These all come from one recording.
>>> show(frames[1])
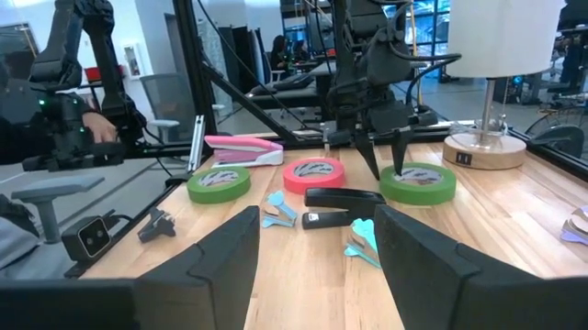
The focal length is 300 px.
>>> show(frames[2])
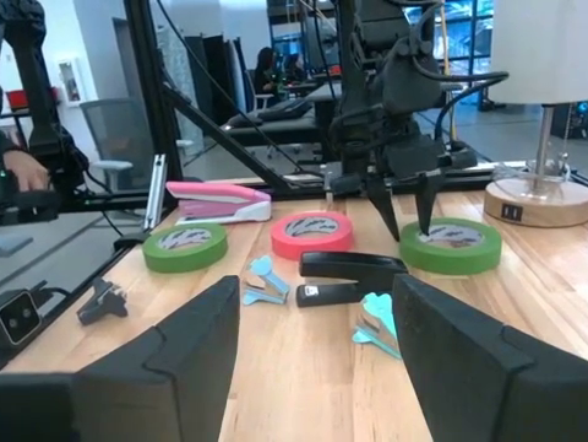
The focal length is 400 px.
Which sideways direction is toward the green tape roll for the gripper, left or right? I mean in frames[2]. right
